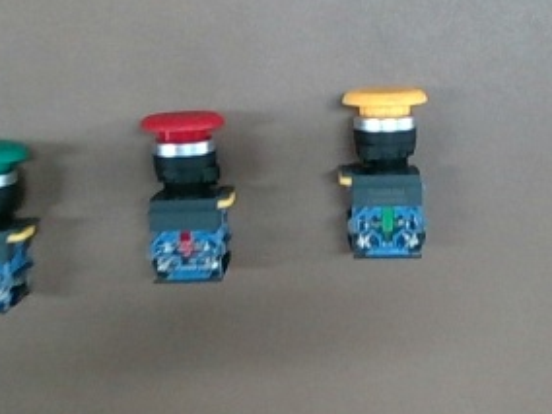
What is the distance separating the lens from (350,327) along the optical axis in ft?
1.260

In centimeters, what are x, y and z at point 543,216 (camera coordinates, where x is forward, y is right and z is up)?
(36.7, 13.4, -0.5)

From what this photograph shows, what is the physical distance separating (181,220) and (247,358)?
8.5 cm

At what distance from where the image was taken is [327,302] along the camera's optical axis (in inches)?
15.06

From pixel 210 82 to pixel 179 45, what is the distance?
0.023 meters

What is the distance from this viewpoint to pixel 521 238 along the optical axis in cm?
37.0

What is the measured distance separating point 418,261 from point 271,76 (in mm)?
118

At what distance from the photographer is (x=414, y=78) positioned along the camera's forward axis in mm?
360

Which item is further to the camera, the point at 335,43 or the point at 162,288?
the point at 162,288

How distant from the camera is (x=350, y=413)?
1.285ft

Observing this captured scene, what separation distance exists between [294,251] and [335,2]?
12.4cm

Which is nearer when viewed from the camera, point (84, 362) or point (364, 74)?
point (364, 74)

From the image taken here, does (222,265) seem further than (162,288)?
No

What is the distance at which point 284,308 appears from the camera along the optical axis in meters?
0.384

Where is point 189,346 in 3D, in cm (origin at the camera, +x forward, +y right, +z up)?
(39.1, -4.3, -7.1)

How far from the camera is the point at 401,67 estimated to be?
0.359 meters

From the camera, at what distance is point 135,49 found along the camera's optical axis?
14.43 inches

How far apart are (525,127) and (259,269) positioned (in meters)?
0.150

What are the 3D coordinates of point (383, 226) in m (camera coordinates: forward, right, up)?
(0.347, 0.050, -0.009)

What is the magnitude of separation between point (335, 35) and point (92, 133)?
128mm

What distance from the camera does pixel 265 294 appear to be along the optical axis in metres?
0.384
